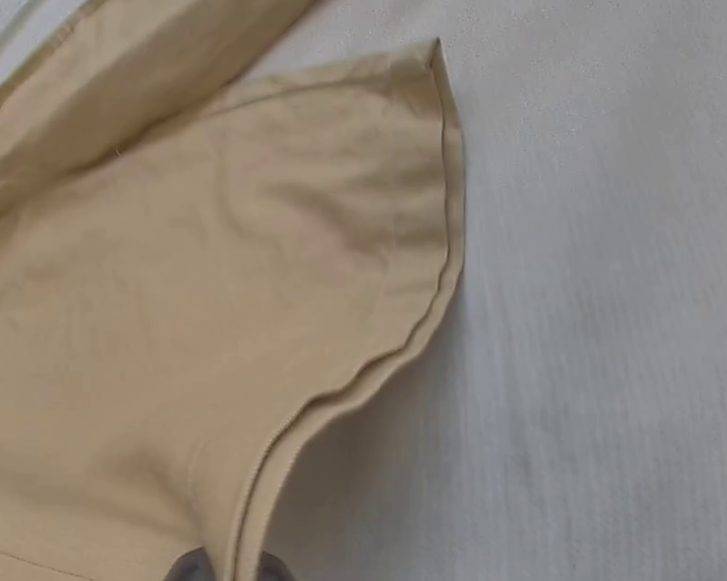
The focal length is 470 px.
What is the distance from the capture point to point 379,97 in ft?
0.627

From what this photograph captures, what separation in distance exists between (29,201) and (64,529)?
21.3 centimetres

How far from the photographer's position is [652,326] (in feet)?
0.424

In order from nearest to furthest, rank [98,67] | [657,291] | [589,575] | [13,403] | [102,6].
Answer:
1. [589,575]
2. [657,291]
3. [13,403]
4. [98,67]
5. [102,6]

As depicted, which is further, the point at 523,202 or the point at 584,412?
the point at 523,202

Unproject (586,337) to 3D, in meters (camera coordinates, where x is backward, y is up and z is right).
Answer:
(-0.135, -0.013, 0.064)

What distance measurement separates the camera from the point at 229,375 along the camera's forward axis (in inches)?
5.91

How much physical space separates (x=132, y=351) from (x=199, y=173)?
8.7 centimetres

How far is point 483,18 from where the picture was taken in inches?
7.54

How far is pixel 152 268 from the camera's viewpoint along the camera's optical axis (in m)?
0.189

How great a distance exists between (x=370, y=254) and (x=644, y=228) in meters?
0.087

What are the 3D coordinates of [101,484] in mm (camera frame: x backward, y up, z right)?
(-142, -71, -90)

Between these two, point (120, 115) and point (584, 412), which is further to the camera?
point (120, 115)

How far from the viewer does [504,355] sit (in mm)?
140

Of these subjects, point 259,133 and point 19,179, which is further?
point 19,179

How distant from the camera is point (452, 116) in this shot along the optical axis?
0.577ft

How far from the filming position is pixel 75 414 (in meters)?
0.166

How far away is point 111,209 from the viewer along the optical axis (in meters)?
0.215

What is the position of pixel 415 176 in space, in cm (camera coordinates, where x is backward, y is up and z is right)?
(-17.1, 4.0, 1.9)

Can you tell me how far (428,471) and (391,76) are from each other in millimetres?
148

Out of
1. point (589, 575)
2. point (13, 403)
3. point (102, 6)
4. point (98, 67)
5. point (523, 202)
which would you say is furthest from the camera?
point (102, 6)

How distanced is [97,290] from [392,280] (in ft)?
0.449

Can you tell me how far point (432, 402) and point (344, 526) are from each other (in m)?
0.045
